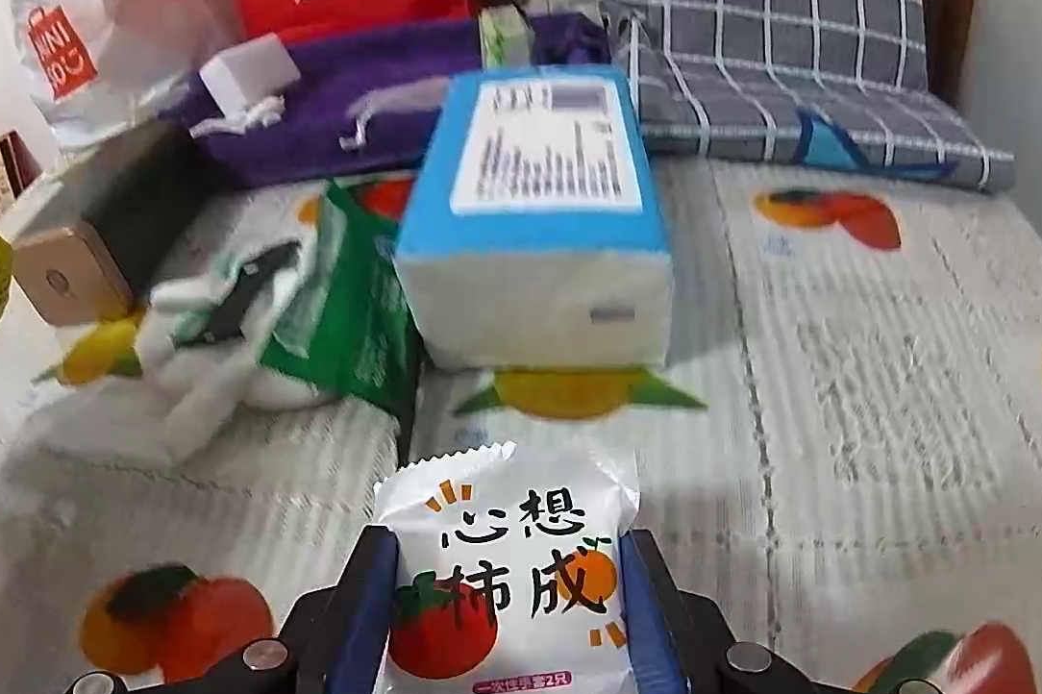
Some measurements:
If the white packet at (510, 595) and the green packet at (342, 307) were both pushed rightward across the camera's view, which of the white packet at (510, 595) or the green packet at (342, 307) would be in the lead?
The white packet

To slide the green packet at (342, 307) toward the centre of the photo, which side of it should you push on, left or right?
Left

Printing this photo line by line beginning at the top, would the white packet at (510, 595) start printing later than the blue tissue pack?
Yes

